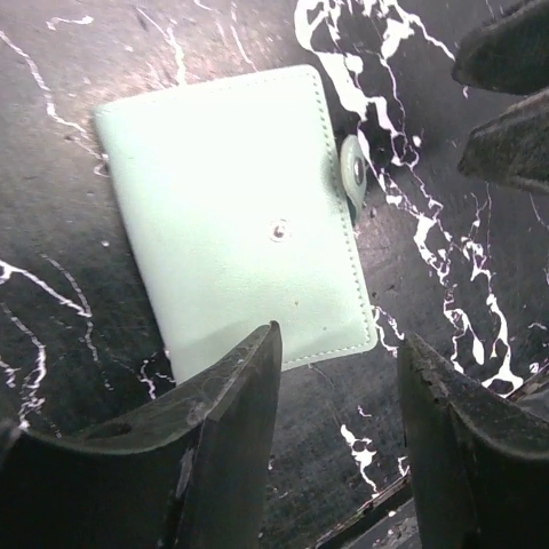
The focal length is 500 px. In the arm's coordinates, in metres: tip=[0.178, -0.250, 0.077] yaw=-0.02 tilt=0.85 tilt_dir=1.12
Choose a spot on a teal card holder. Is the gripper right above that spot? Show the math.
Teal card holder: at (219, 145)
Spot straight below the gripper: (290, 314)
Error right in the image ~ -0.024 m
Error up in the image ~ 0.061 m
Image right, in the arm's axes = (cos(yaw), sin(yaw)) = (cos(-0.02), sin(-0.02)) = (1.000, -0.020)
Image up, in the arm's axes = (-sin(yaw), cos(yaw)) = (0.020, 1.000)
Move = error right * image right + error up * image up = -0.024 * (1.000, -0.020) + 0.061 * (0.020, 1.000) = (-0.023, 0.061) m
Goal = tip + move = (0.178, -0.250) + (-0.023, 0.061) = (0.155, -0.189) m
Length of the move = sqrt((-0.023)**2 + 0.061**2) = 0.065 m
Lined up (within 0.02 m)? 0.065 >= 0.02, so no
